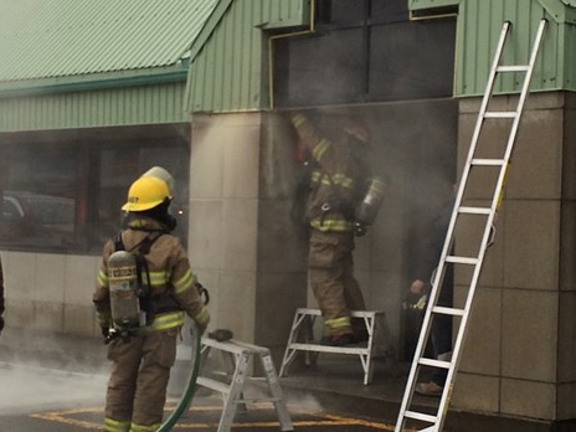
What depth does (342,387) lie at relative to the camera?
9954mm

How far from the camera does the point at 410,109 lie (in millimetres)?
10276

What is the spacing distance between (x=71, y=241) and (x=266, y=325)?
17.6 feet

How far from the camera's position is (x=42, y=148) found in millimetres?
15694

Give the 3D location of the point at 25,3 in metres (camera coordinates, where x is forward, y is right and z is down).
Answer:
(16.88, -3.61, -2.93)

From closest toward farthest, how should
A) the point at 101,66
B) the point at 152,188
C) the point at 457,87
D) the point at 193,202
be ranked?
the point at 152,188, the point at 457,87, the point at 193,202, the point at 101,66

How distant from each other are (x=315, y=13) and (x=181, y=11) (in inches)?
173

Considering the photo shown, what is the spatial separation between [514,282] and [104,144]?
296 inches

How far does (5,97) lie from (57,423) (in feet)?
20.5

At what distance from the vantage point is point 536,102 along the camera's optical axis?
327 inches

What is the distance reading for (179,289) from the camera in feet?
23.9

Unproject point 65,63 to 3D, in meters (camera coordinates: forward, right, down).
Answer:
(14.01, -2.54, -1.74)

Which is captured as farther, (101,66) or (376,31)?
(101,66)

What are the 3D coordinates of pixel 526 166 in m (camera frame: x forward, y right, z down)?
(8.38, 1.62, -0.33)

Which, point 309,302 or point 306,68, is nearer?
point 306,68

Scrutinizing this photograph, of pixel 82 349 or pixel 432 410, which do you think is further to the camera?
pixel 82 349

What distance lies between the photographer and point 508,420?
8392 millimetres

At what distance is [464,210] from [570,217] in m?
0.94

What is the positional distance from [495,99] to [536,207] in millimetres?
807

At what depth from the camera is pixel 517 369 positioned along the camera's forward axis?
8.39 m

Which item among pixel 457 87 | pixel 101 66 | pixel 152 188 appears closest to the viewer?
pixel 152 188

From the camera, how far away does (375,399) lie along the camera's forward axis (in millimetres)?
9395

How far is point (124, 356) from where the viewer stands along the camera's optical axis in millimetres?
7313
